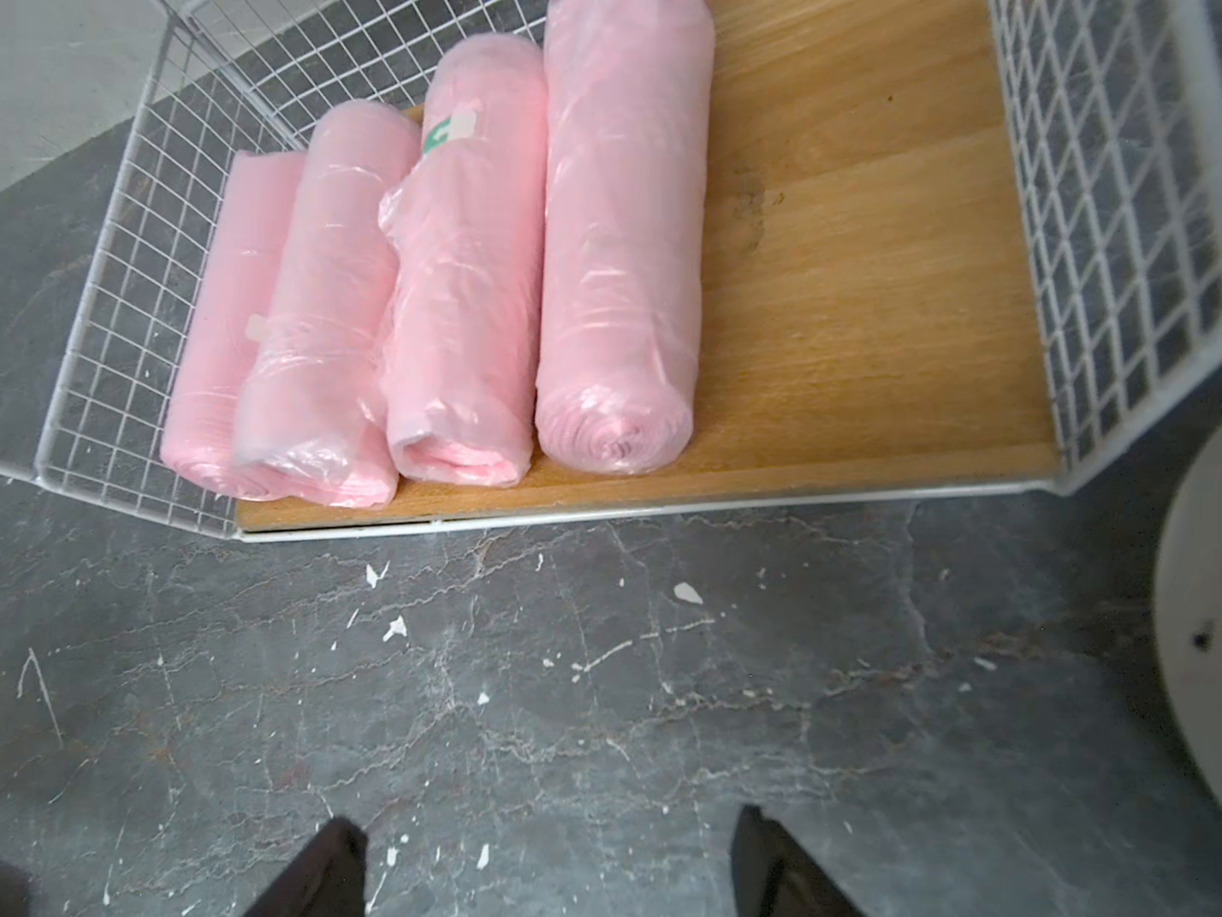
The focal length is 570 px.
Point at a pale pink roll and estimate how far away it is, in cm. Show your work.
Position in the image: (626, 51)
Endpoints: (547, 234), (701, 237)
Size in the image = sqrt((701 - 547)^2 + (237 - 234)^2) = 154 px
Real size ≈ 4.2 cm
Distance from the camera = focal length * real size / size in the image = 570 * 4.2 / 154 = 15.5 cm
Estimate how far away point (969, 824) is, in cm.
13.5
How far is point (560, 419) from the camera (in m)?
0.148
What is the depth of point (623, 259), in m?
0.147
